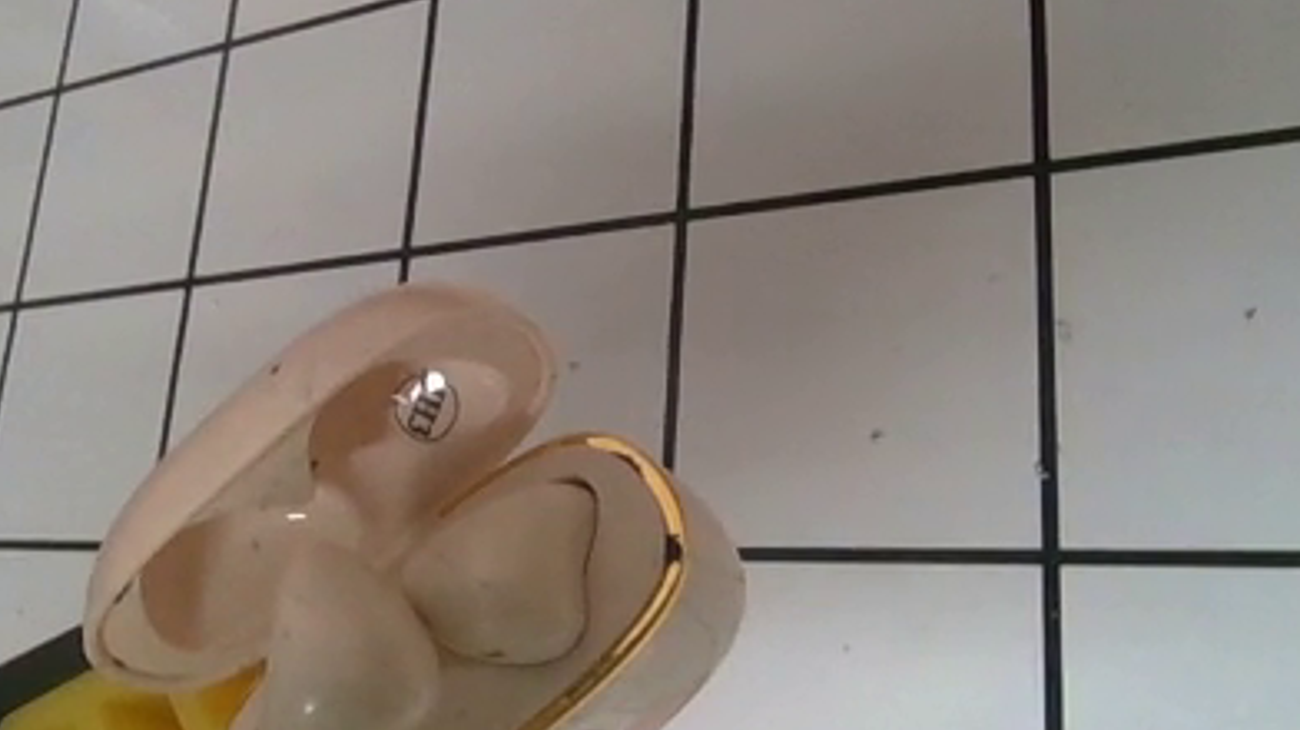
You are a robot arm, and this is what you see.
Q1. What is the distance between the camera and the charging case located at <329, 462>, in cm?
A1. The camera is 11 centimetres from the charging case located at <329, 462>.

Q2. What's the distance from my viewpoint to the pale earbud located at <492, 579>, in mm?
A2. Looks like 114 millimetres.

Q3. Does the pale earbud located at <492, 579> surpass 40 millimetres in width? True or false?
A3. False.

